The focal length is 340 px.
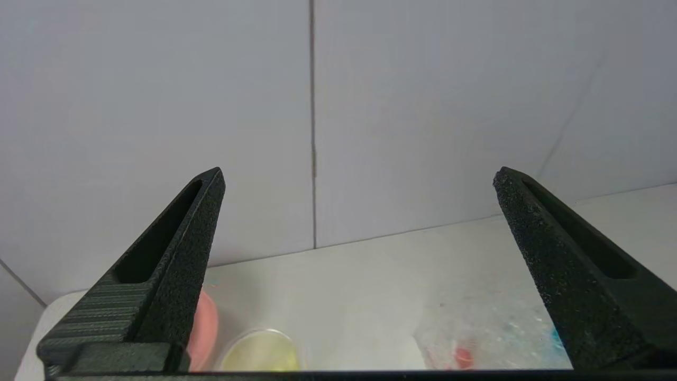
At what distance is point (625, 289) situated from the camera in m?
0.07

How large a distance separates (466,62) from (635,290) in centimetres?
39.3

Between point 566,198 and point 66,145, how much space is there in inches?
31.50

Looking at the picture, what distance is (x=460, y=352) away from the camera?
17.69 inches

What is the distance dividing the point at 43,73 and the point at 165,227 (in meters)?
0.33

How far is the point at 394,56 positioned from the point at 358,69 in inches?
1.68

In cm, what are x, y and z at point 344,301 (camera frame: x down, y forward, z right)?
(17.0, 51.0, 1.4)

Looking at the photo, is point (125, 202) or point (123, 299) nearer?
point (123, 299)

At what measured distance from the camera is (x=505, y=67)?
1.401 ft

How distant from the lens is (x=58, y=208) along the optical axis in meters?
0.40

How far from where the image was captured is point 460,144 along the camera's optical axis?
19.53 inches

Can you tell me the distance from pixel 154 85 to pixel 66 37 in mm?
75

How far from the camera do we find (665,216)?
65.4 centimetres

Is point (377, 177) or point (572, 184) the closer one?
point (377, 177)

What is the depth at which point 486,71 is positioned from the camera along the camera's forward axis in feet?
1.40

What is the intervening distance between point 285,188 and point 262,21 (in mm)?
214

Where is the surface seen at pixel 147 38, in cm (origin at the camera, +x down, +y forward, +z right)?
(-13.6, 31.0, -17.2)

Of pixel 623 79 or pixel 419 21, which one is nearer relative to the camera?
pixel 419 21

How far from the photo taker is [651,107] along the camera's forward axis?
0.55 meters

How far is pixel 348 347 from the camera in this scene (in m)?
0.46

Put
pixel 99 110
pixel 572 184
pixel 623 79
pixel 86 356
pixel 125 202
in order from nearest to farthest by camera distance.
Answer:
pixel 86 356 → pixel 99 110 → pixel 125 202 → pixel 623 79 → pixel 572 184

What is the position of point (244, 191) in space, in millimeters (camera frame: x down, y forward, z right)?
(4, 454, -120)

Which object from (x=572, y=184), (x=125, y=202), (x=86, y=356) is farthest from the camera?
(x=572, y=184)
